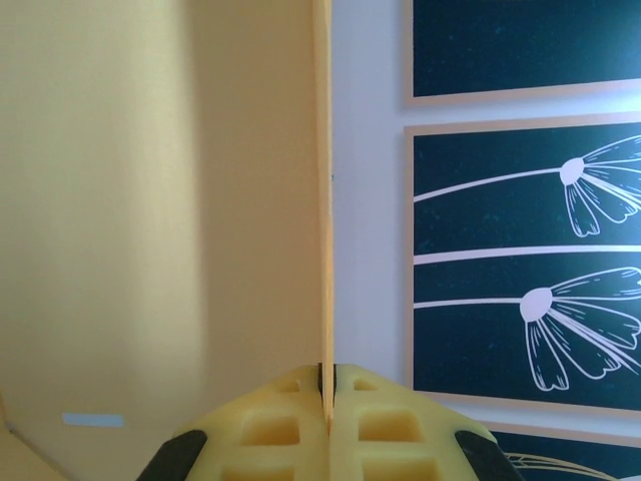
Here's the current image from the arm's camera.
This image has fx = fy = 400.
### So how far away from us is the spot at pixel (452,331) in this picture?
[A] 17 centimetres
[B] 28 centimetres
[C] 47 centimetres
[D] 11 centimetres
[C] 47 centimetres

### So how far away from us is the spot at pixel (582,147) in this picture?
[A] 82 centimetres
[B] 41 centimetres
[B] 41 centimetres

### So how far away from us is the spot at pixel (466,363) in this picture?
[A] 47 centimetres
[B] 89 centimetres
[A] 47 centimetres

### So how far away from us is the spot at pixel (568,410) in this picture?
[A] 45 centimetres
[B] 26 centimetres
[A] 45 centimetres

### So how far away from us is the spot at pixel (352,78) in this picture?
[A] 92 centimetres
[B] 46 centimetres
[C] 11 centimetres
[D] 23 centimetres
[B] 46 centimetres

